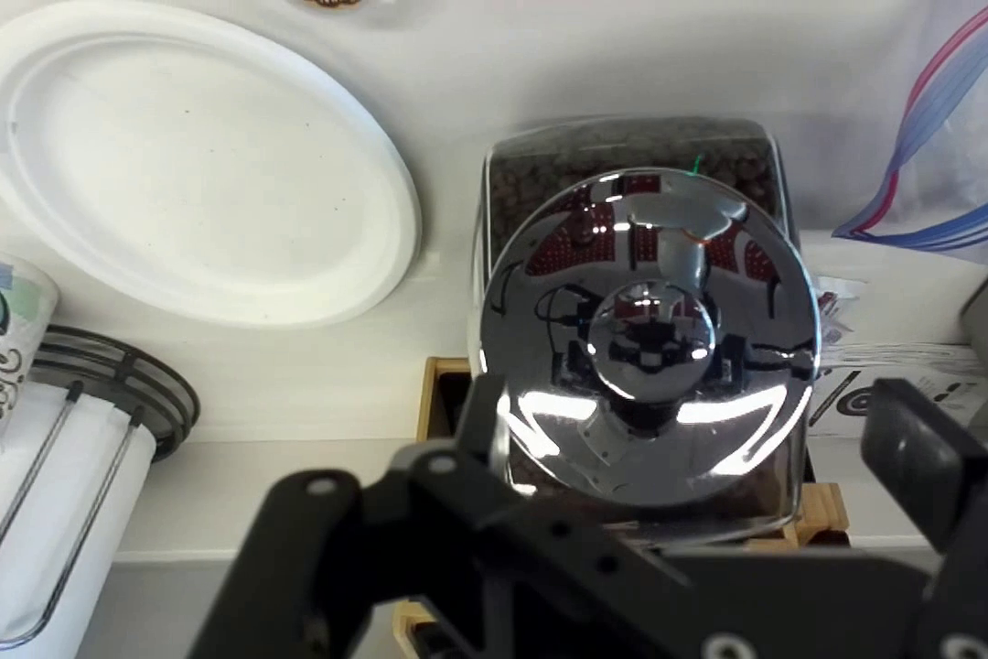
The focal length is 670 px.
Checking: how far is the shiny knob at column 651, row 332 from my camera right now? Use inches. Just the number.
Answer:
9.4
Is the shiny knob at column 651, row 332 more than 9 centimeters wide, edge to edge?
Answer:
No.
